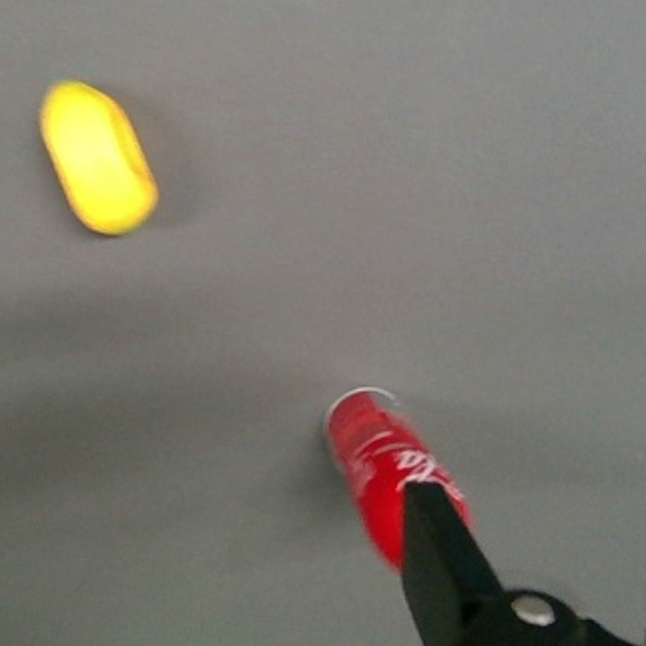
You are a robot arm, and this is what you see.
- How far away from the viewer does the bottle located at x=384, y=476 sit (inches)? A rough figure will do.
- ~15 in.
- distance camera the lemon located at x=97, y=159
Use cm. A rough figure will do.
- ~39 cm.
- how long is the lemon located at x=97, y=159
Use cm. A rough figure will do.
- ~8 cm.
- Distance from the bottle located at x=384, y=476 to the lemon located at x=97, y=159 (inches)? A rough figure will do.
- ~9 in.
